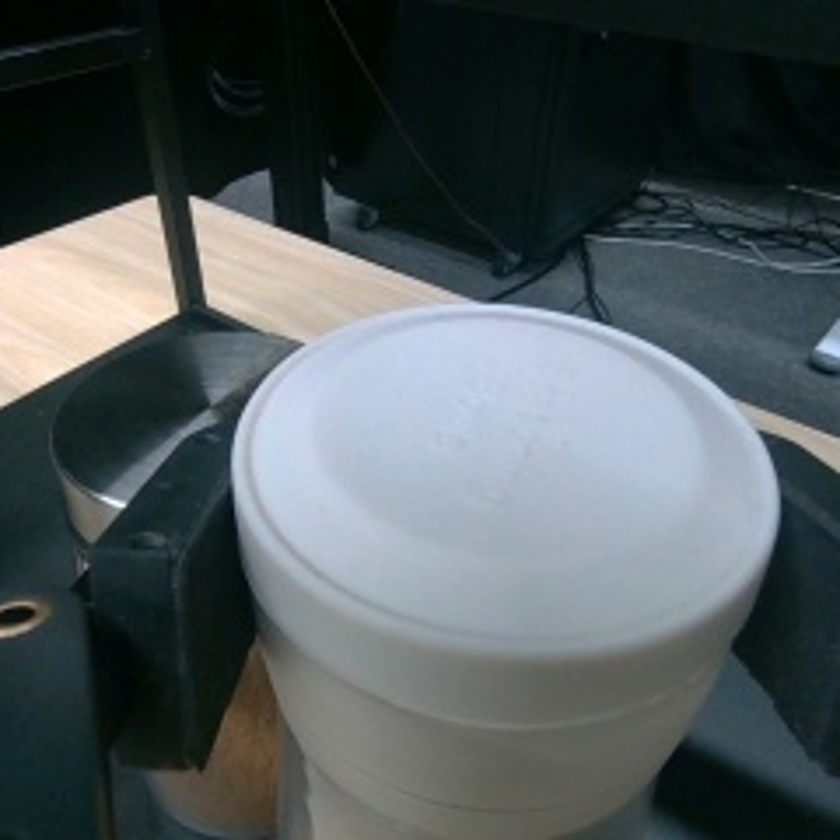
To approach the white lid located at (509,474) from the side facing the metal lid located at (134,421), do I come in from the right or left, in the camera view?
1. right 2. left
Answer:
2.
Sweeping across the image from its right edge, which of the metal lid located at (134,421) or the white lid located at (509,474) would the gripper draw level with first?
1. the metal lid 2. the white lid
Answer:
2.
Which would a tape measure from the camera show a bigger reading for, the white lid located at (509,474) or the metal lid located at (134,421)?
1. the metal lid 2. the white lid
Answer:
1.
